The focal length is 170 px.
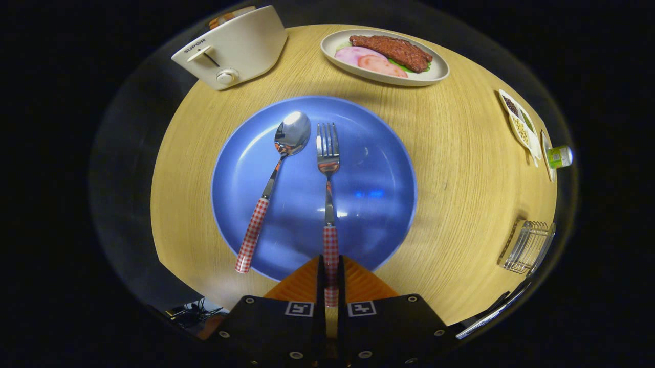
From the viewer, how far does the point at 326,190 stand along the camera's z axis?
0.167m

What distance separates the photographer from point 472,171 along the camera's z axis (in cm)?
16.1

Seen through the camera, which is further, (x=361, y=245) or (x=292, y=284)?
(x=361, y=245)

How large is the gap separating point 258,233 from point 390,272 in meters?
0.155

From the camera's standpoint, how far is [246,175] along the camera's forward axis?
175mm

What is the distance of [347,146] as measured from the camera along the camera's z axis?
0.167 metres

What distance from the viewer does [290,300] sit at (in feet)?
0.238

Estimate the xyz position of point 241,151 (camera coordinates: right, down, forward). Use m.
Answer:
(-0.104, -0.052, 0.168)

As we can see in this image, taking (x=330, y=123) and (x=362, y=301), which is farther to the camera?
(x=330, y=123)

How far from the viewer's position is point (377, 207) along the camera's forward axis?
0.162 metres

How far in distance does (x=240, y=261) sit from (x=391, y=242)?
148 millimetres

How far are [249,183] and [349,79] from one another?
0.662ft

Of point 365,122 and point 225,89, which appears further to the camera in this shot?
point 225,89

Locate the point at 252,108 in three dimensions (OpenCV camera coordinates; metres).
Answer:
(-0.110, -0.131, 0.187)

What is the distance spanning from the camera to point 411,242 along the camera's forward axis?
167mm

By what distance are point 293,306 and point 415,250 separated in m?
0.156

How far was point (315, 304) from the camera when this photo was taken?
6.7 centimetres
